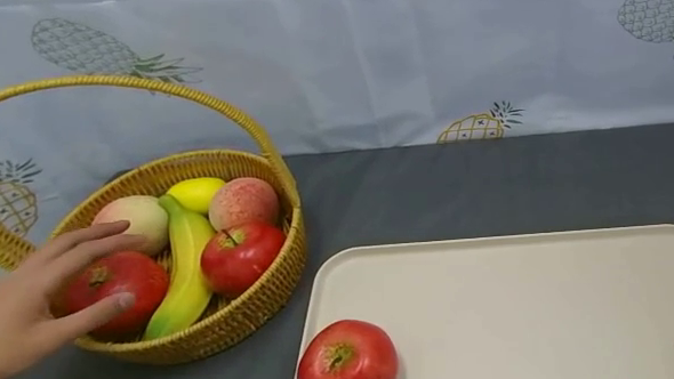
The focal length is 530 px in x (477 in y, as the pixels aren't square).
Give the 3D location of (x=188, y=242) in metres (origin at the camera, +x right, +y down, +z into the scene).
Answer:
(-0.149, 0.059, 0.633)

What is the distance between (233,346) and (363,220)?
19.0 cm

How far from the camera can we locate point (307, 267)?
2.049ft

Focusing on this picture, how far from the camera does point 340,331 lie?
0.497m

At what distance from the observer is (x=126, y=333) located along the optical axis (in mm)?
559

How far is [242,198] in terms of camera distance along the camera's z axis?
623mm

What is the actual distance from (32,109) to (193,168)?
200 mm

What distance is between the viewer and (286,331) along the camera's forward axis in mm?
583

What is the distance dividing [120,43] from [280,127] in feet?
0.642

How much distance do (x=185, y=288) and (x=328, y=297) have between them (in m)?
0.137

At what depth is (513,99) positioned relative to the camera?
25.46 inches

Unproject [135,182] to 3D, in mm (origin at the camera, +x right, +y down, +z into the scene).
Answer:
(-221, -13, 693)

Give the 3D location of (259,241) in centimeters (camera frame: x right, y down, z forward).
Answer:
(-7.1, 5.5, 57.5)

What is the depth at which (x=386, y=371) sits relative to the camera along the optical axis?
46.9 centimetres

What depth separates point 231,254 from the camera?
566 millimetres

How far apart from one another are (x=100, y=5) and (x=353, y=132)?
1.015 ft

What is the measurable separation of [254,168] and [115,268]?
6.94 inches

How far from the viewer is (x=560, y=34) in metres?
0.548
